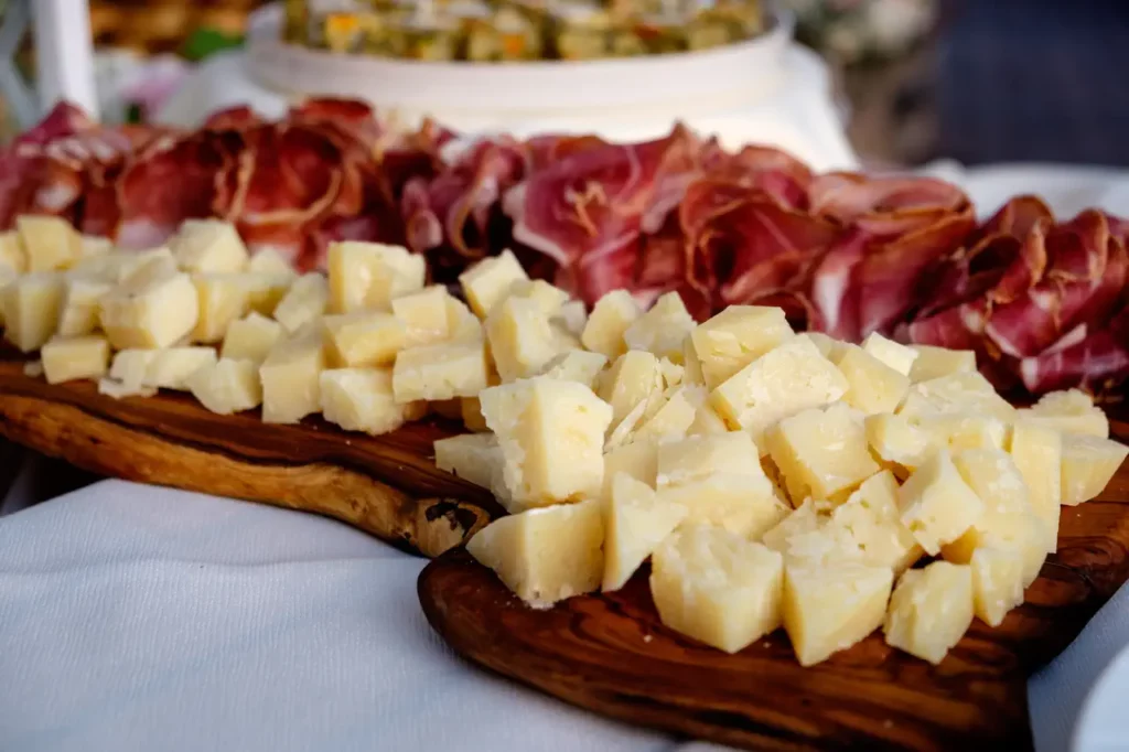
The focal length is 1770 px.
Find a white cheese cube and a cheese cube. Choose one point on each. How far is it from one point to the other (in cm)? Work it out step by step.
White cheese cube: at (546, 551), depth: about 34.7 cm
Cheese cube: at (778, 387), depth: about 36.8 cm
Gap across the image: about 5.8 cm
Depth gap = 36.8 - 34.7 = 2.1 cm
Straight-line distance = sqrt(gap across the image^2 + depth gap^2) = sqrt(5.8^2 + 2.1^2) = 6.2 cm
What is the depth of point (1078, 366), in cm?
43.5
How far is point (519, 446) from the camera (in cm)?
36.0
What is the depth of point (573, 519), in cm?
34.7
